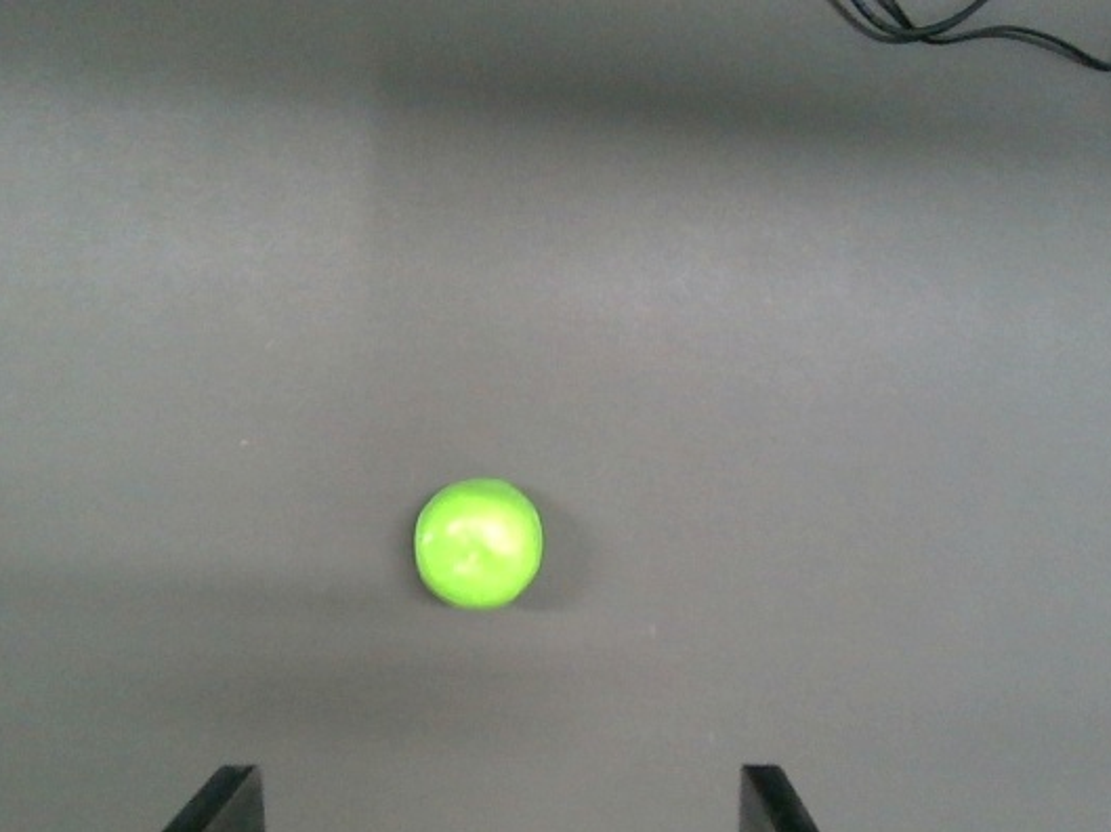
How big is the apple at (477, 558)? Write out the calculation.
Real size ≈ 7.6 cm
Opposite edges: (477, 480), (477, 608)
Size in the image = 608 - 480 = 128 px
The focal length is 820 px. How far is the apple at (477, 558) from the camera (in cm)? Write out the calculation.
Depth = focal length · real size / size in the image = 820 · 7.6 / 128 = 48.7 cm
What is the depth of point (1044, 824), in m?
0.562
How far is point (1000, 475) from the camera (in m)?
0.528
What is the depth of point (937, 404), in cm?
52.2
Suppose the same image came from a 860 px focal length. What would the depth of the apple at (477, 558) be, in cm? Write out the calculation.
Depth = focal length · real size / size in the image = 860 · 7.6 / 128 = 51.1 cm
